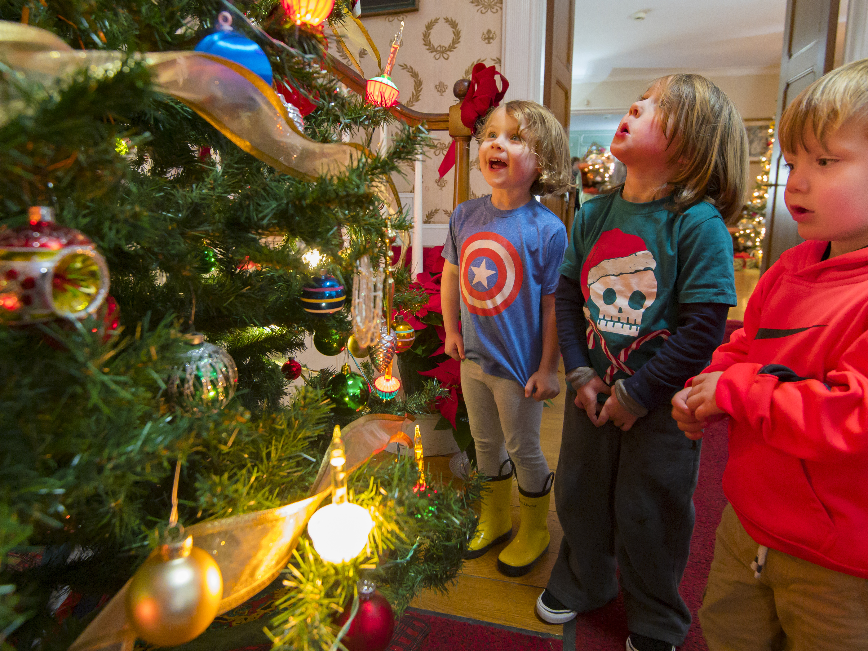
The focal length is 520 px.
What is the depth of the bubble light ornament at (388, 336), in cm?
87.9
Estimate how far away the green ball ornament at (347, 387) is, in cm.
81.8
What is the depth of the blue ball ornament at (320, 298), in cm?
60.8
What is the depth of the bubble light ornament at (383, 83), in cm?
101.1
